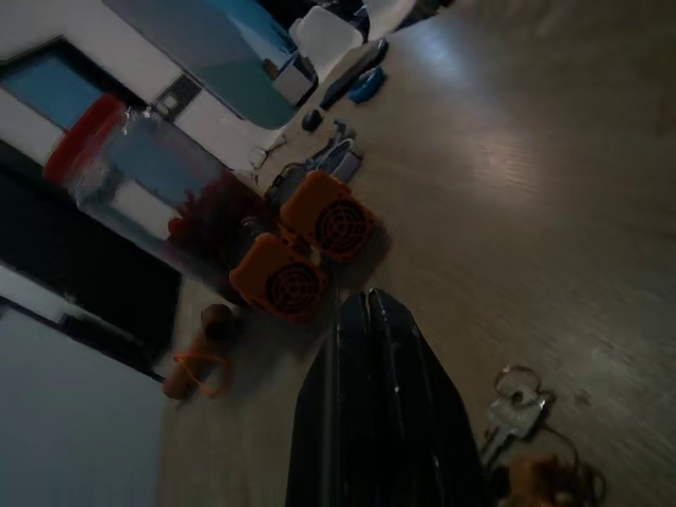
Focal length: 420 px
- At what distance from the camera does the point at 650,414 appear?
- Roughly 14.3 cm.
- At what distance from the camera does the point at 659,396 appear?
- Roughly 14.4 cm.
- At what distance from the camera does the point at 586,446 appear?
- Roughly 15.2 cm.
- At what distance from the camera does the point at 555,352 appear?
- Roughly 18.3 cm.
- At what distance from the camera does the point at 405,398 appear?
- Roughly 6.8 cm.
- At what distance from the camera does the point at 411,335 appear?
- Roughly 8.0 cm.
